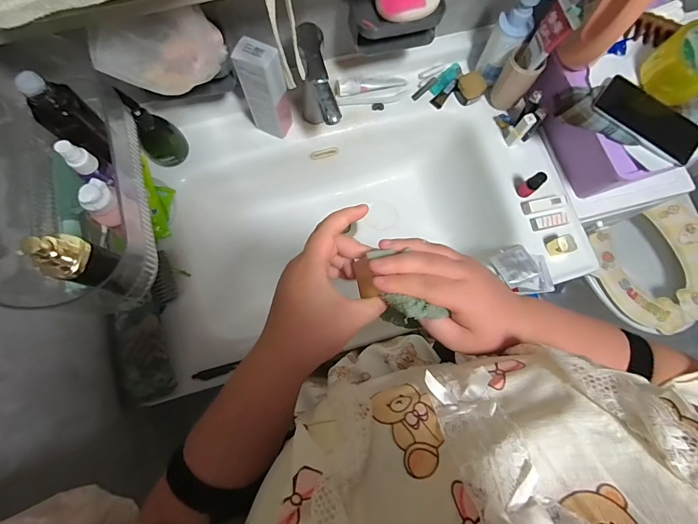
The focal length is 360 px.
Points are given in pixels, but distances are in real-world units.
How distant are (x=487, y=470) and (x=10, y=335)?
1.510 feet

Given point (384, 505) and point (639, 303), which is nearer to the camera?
point (384, 505)

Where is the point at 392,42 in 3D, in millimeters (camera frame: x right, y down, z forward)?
(67, -340, 553)

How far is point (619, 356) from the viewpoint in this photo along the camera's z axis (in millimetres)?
298

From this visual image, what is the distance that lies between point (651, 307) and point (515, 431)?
108.9cm

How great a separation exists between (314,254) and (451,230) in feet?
1.79

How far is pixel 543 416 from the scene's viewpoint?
0.678ft

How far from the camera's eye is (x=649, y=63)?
0.58 m

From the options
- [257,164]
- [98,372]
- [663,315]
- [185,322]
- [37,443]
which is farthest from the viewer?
[663,315]

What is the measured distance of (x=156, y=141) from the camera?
59.0 cm

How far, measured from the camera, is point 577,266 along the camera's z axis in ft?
2.09

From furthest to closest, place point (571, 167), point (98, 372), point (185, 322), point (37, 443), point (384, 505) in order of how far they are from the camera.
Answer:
point (571, 167)
point (185, 322)
point (98, 372)
point (37, 443)
point (384, 505)

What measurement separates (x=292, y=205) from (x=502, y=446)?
28.39 inches

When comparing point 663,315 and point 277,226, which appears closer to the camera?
point 277,226

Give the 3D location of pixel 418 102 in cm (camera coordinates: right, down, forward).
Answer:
(13.4, -31.0, 69.2)

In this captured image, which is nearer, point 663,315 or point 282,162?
point 282,162

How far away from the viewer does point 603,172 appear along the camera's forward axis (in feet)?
1.88

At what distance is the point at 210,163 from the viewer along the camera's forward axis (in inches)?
28.38

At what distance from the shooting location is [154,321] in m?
0.55

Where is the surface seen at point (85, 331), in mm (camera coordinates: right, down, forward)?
(-355, 93, 481)

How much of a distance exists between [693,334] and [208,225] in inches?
74.52

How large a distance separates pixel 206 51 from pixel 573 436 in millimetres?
546

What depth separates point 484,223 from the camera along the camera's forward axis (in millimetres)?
709
